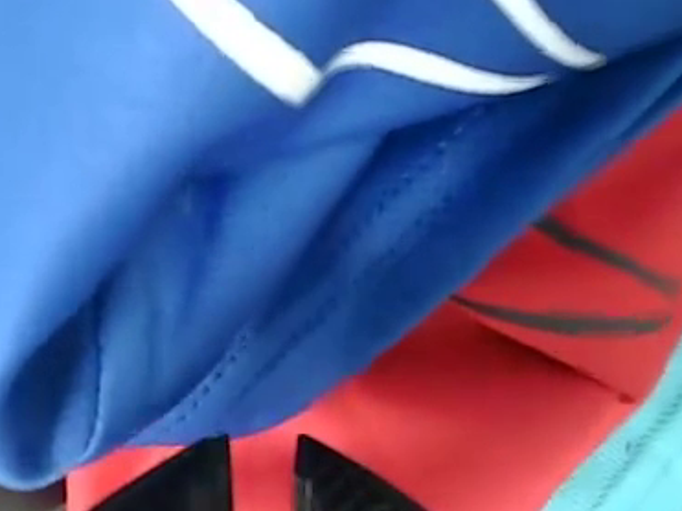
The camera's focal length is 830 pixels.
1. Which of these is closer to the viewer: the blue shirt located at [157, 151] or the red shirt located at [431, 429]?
blue shirt
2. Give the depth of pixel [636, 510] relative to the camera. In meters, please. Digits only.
0.177
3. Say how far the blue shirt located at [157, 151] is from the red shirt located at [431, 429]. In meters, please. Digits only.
0.080
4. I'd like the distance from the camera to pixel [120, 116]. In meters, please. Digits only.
0.070
